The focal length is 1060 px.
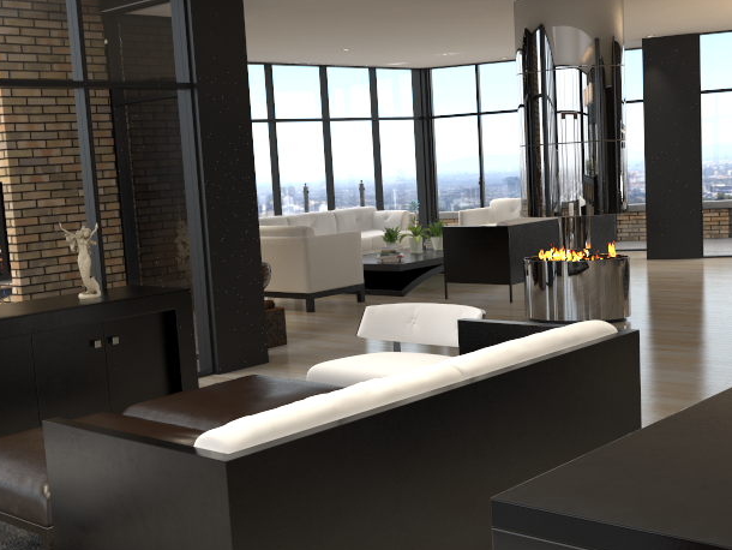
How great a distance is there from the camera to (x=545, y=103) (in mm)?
8686

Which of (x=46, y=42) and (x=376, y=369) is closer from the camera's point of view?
(x=376, y=369)

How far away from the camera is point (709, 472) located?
3.77ft

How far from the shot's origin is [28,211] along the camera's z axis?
6.46m

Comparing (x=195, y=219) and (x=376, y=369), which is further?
(x=195, y=219)

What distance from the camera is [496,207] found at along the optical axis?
1409 cm

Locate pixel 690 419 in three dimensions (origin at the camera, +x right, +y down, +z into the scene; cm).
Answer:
(42, 19, 138)

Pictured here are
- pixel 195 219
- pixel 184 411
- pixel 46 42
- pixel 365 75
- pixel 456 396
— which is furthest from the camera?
pixel 365 75

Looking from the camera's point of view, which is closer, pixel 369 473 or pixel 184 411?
pixel 369 473

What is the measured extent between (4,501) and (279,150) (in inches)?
401

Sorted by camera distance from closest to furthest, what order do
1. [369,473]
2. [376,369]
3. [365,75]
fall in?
1. [369,473]
2. [376,369]
3. [365,75]

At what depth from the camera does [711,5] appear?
34.5 feet

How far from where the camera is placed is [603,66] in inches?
336

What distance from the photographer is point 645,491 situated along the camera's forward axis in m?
1.10

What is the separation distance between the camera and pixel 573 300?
8.76 m

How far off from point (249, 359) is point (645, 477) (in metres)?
6.67

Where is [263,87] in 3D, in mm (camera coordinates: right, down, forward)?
(-1280, -2333, 13235)

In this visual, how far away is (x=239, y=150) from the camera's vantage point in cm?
759

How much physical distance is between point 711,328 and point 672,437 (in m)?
7.33

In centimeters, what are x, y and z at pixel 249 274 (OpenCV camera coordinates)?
(-85, 0, 769)

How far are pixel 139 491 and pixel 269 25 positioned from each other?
7685 mm

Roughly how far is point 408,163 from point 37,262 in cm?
938

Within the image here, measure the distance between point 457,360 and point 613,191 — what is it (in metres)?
5.68
